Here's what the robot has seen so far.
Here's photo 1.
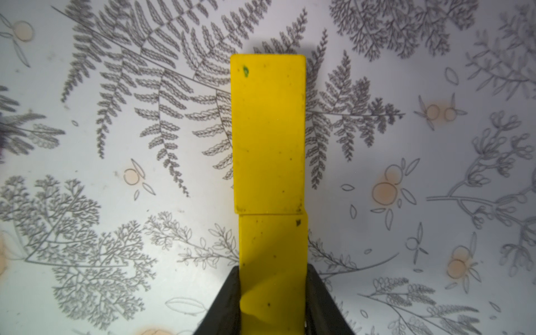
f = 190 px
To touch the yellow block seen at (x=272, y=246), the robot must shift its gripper 0 centimeters to the right, 2 centimeters up and 0 centimeters back.
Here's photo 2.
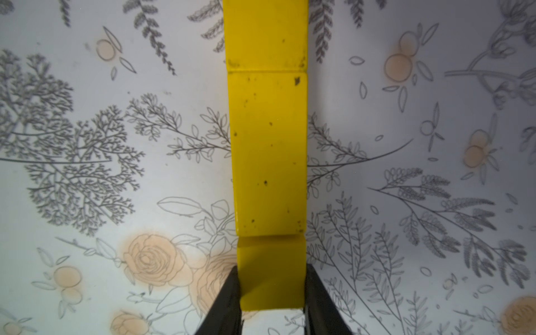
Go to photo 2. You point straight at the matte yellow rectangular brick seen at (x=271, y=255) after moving 0 centimeters to the left and 2 centimeters up.
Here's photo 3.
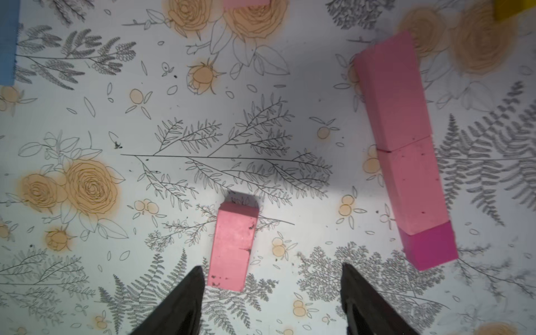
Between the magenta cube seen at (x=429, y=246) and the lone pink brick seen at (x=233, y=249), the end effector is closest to the lone pink brick.
